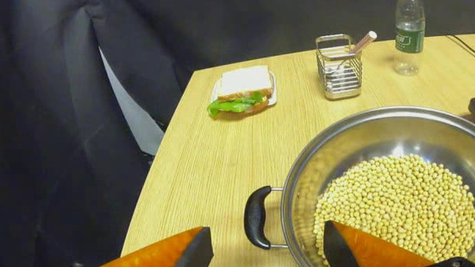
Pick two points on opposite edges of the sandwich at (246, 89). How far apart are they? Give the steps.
Real size ≈ 10.8 cm
Edge pixels: (213, 95), (272, 85)
Size in the image = sqrt((272 - 213)^2 + (95 - 85)^2) = 60 px
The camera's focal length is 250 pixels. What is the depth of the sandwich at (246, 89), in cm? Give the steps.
Distance from the camera = focal length * real size / size in the image = 250 * 10.8 / 60 = 45.0 cm
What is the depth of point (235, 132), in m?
0.420
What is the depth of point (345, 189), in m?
0.275
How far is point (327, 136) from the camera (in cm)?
27.8
